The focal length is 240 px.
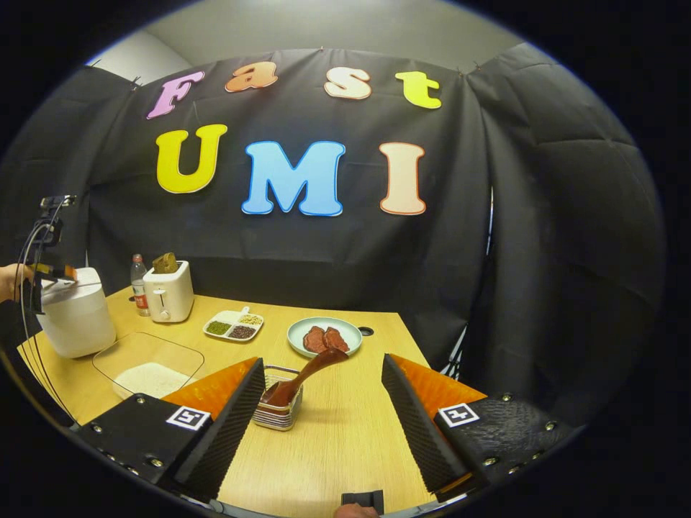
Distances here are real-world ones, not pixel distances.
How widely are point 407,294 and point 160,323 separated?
2.923 ft

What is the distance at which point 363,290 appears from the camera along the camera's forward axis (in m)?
0.84

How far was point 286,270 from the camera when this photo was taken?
0.81 metres

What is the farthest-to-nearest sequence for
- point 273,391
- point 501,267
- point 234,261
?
point 234,261, point 501,267, point 273,391

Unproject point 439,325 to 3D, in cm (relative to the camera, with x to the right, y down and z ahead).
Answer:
(38.9, 30.3, 84.8)

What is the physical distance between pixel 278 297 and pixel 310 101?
0.90 metres

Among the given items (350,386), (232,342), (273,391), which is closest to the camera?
(273,391)

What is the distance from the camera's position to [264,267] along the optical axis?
80.1 centimetres

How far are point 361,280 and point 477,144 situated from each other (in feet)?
2.64

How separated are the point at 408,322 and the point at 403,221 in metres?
0.45

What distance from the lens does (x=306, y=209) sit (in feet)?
2.58

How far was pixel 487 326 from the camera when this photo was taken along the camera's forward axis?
0.68 metres

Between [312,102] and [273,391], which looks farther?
[312,102]

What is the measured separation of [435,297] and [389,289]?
19.5cm

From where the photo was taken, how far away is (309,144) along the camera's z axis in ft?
2.45

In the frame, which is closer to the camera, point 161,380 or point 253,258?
point 161,380

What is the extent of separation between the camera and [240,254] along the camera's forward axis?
2.569ft

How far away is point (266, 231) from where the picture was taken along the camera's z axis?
2.567 feet

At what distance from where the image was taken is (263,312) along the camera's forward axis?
2.388 ft

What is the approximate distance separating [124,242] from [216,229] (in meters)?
0.52

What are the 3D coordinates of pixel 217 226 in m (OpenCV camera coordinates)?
(-0.476, -0.139, 0.754)

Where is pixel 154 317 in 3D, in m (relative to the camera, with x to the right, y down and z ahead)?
(-0.590, 0.209, 0.509)

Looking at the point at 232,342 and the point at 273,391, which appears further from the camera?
the point at 232,342
